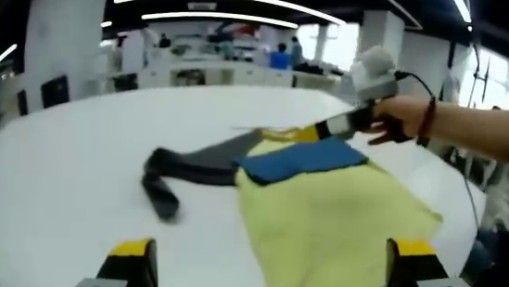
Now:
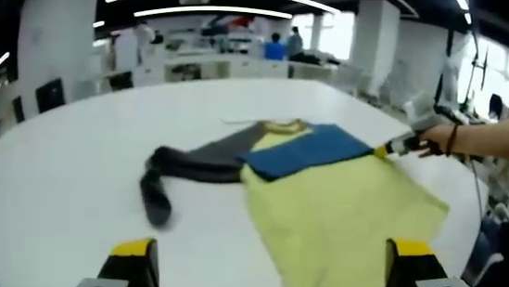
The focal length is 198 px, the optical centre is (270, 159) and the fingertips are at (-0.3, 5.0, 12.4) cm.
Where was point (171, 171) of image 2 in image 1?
[169, 172]
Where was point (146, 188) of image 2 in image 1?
[147, 187]
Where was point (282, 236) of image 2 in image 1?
[271, 240]
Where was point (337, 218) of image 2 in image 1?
[329, 223]
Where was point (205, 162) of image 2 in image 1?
[201, 165]
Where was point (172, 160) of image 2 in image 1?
[170, 162]
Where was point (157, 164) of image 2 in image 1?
[154, 167]
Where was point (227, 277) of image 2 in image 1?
[217, 276]
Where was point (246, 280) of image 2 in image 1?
[234, 281]
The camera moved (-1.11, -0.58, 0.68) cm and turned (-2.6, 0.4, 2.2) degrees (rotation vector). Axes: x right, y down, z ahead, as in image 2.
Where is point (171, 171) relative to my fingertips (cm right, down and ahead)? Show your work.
Same point in image 1: (169, 172)
Lens distortion: small
With the camera's turn undone = (169, 172) rotated by (2.6, -0.4, -2.2) degrees = (168, 167)
Disparity in y = 167 - 171 = -4 px, too small to triangulate
Depth by eye ≈ 29.8 cm
Right of the camera ≈ -16.4 cm
Down from the camera ≈ 2.0 cm
From the fingertips = (right, down, depth) - fingertips = (-16.4, 2.0, 29.8) - (-0.3, 5.0, 12.4) = (-16.1, -3.0, 17.4) cm
Between the fingers? no
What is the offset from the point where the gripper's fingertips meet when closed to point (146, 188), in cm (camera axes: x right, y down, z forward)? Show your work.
Same point in image 1: (147, 187)
Lens distortion: too large to triangulate
Depth by eye ≈ 23.7 cm
Right of the camera ≈ -17.5 cm
Down from the camera ≈ 4.1 cm
From the fingertips = (right, down, depth) - fingertips = (-17.5, 4.1, 23.7) - (-0.3, 5.0, 12.4) = (-17.2, -0.9, 11.3) cm
Between the fingers? no
